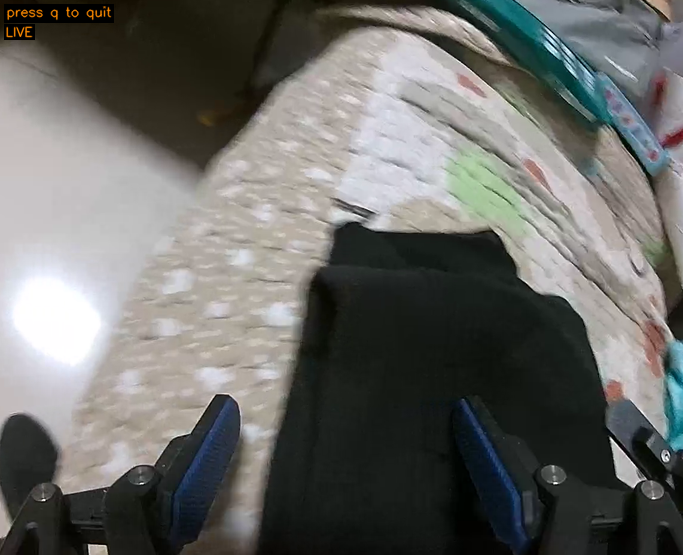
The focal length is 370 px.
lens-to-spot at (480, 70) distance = 42 cm
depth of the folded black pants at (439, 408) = 11 cm
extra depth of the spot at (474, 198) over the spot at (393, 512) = 16 cm
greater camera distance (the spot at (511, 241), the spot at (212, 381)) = the spot at (511, 241)
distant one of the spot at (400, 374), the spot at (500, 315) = the spot at (500, 315)
